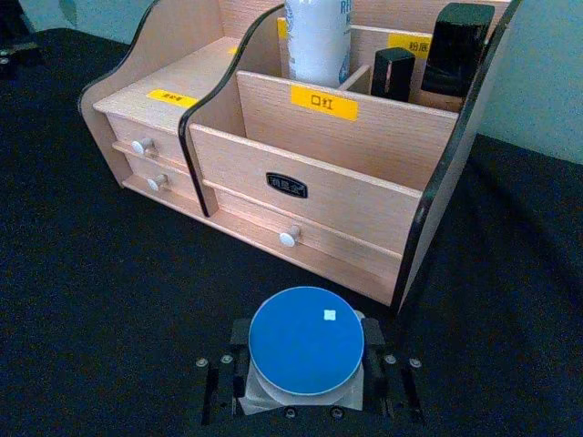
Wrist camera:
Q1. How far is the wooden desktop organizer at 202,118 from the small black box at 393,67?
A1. 13.2 cm

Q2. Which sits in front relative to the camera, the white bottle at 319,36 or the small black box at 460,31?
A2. the small black box

